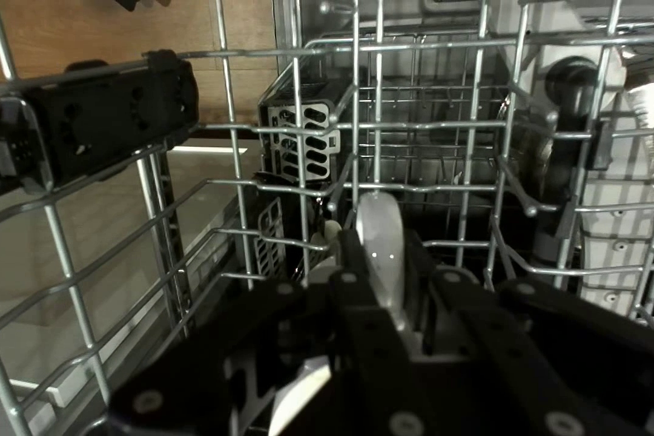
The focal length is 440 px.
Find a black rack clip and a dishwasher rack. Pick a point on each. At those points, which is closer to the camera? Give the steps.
Black rack clip: at (60, 131), depth ≈ 19.7 cm
Dishwasher rack: at (450, 138), depth ≈ 66.8 cm
Comparison: 19.7 < 66.8
Answer: black rack clip
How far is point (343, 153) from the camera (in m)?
0.522
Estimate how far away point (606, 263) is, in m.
0.314
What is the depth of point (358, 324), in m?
0.100
